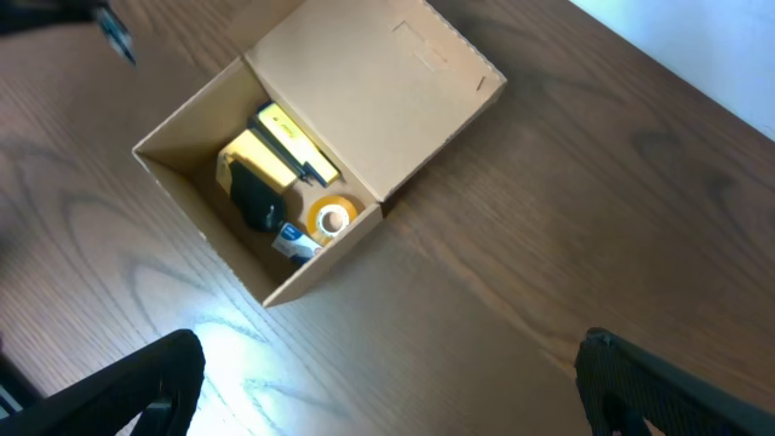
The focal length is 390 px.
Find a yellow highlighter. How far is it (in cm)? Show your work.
Pixel: (275, 120)
Edges: (259, 111), (330, 182)
Apparent size = sqrt((330 - 259)^2 + (182 - 111)^2) = 100 px
Actual size: about 11.1 cm
Distance from the camera = focal length * actual size / apparent size = 390 * 11.1 / 100 = 43.3 cm
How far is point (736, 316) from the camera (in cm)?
41.3
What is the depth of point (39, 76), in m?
0.48
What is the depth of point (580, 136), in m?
0.45
